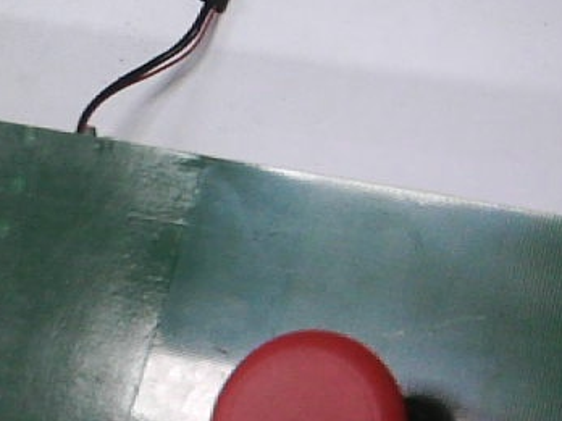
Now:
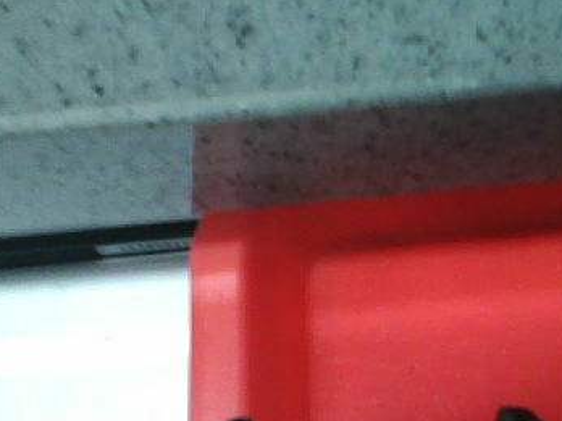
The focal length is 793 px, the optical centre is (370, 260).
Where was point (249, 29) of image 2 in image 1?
out of view
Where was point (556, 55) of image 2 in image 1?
out of view
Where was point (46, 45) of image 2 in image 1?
out of view
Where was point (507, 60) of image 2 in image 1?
out of view
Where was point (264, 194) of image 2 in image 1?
out of view
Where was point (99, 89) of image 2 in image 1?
out of view
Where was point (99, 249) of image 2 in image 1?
out of view
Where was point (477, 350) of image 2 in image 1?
out of view
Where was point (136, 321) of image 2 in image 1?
out of view
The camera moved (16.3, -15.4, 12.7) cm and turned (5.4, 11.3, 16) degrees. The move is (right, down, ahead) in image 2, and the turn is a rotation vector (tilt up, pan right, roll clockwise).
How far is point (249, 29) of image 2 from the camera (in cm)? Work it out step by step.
Match in image 1: out of view, so can't triangulate
Depth by eye ≈ 13.3 cm
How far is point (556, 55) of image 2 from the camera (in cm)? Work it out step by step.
Match in image 1: out of view, so can't triangulate
Depth by eye ≈ 12.8 cm
